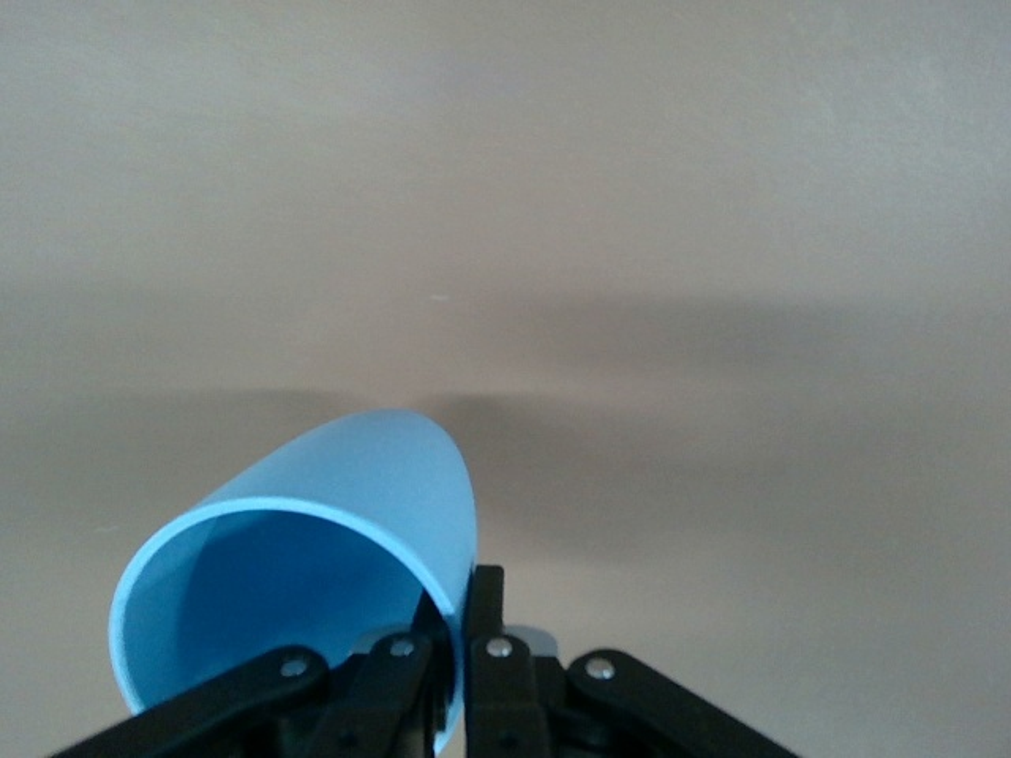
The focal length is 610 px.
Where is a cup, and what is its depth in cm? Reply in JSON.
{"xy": [302, 569], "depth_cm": 19.4}
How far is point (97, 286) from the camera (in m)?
0.26
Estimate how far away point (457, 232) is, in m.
0.26
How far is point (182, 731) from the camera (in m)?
0.09
